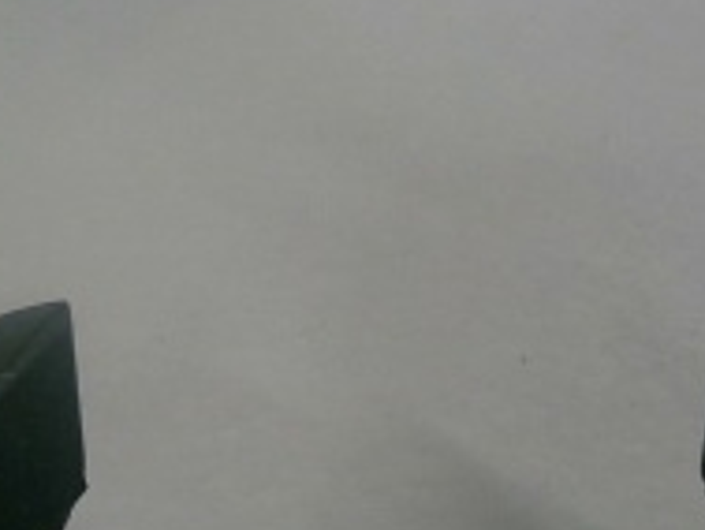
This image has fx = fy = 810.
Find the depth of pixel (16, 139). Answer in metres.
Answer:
around 0.186 m
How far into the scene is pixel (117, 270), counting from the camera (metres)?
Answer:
around 0.165 m
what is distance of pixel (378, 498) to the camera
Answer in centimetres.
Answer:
around 13.7 cm
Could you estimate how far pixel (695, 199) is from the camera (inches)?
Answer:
around 6.6 in
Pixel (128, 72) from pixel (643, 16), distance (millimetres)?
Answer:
around 124 mm
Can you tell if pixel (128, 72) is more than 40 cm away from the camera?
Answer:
no
